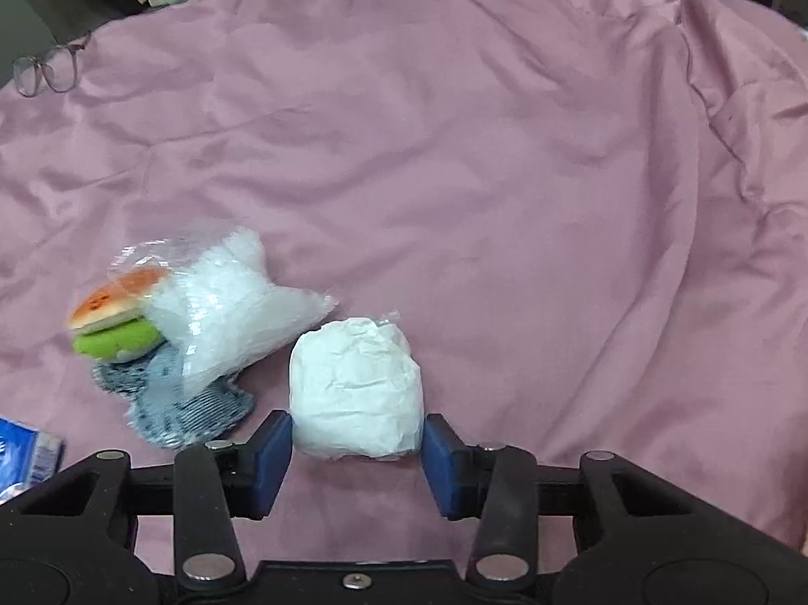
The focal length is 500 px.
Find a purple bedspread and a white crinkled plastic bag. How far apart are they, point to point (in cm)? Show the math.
Purple bedspread: pixel (608, 195), depth: about 21.7 cm
White crinkled plastic bag: pixel (355, 376), depth: about 13.8 cm
Difference in the image plane: about 14.2 cm
Depth difference = 21.7 - 13.8 = 7.9 cm
Distance = sqrt(difference in the image plane^2 + depth difference^2) = sqrt(14.2^2 + 7.9^2) = 16.2 cm
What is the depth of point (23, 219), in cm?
31.9
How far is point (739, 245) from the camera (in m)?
0.193
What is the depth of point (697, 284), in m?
0.186
